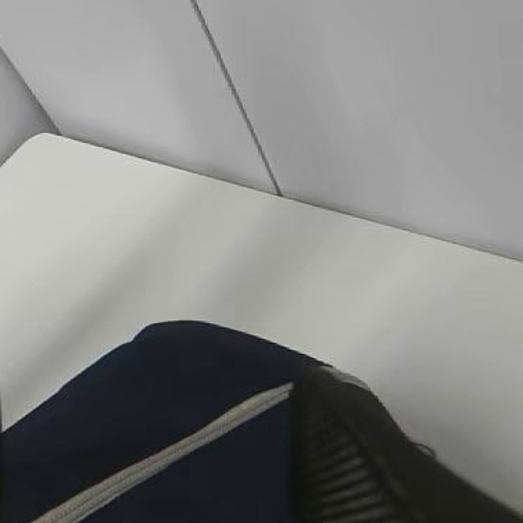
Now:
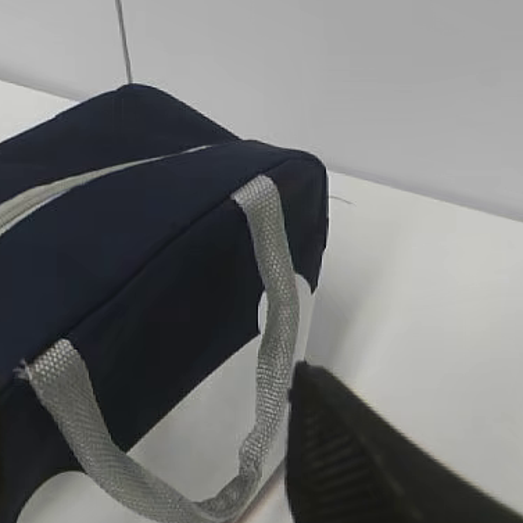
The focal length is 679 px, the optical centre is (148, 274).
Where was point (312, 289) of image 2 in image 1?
out of view
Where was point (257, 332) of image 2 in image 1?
out of view
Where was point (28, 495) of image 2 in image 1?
out of view
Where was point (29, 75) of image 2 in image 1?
[171, 144]
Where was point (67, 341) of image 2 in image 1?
out of view
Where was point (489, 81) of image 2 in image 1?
out of view
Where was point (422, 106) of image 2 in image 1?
out of view
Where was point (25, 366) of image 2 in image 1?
out of view
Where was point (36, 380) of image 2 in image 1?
out of view
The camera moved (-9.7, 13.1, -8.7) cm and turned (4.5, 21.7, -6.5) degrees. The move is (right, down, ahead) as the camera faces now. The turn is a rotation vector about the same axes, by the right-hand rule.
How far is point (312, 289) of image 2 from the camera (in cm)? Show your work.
In image 1: out of view, so can't triangulate
Depth ~ 35.0 cm
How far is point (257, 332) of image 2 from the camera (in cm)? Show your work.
In image 1: out of view, so can't triangulate
Depth ~ 32.6 cm
